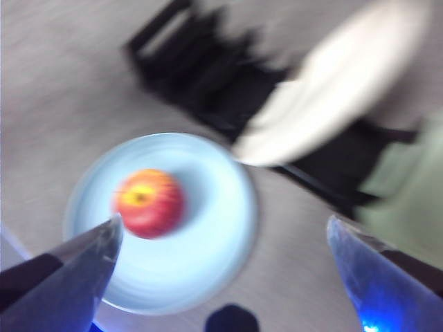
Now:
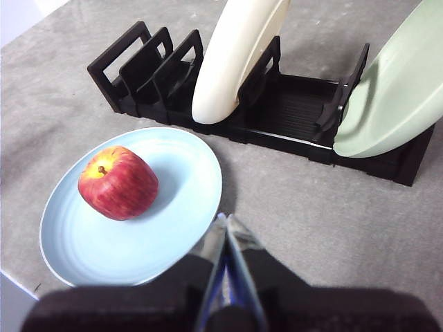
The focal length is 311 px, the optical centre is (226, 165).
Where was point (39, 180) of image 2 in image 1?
[58, 156]
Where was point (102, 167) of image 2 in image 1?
[140, 194]
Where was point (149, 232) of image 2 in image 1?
[173, 249]
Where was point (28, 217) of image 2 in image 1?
[49, 199]
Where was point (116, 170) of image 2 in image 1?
[156, 205]
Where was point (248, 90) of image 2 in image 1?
hidden
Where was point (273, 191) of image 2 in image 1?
[294, 234]
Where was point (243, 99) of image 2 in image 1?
hidden
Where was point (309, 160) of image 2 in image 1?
[333, 209]
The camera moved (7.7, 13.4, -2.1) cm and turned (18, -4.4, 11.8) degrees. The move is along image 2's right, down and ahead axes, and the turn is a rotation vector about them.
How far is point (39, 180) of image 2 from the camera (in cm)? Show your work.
Same point in image 1: (58, 156)
Lens distortion: small
Without the rotation = (58, 156) rotated by (-18, 4.4, -11.8) degrees = (91, 288)
Parallax in y = 288 - 180 = 108 px
Pixels from centre = 288 - 165 = 123 px
Depth = (focal length · move down - pixels from centre · move ahead) / parallax = (311 · 13.4 - 123 · (-2.1)) / 108 = (4167.4 - (-258.3)) / 108 = 4425.7 / 108 = 41.0 cm
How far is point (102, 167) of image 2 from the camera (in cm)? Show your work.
Same point in image 1: (140, 194)
Lens distortion: small
Without the rotation = (140, 194) rotated by (-18, 4.4, -11.8) degrees = (177, 313)
Parallax in y = 313 - 167 = 146 px
Pixels from centre = 313 - 165 = 148 px
Depth = (focal length · move down - pixels from centre · move ahead) / parallax = (311 · 13.4 - 148 · (-2.1)) / 146 = (4167.4 - (-310.8)) / 146 = 4478.2 / 146 = 30.7 cm
